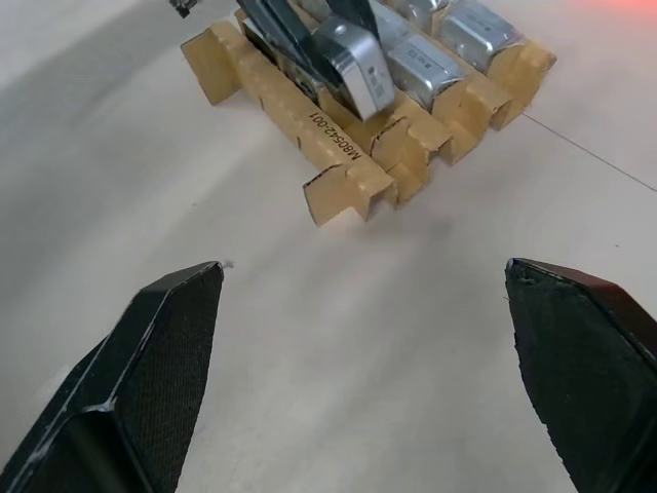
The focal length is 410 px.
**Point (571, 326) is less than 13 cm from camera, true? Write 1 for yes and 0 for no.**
1

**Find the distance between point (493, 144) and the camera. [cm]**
26.5 cm

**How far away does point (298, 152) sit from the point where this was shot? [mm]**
280 mm

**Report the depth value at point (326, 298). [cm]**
23.3 cm

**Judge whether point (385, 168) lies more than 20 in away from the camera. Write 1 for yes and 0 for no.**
0

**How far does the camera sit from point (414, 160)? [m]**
0.237 m

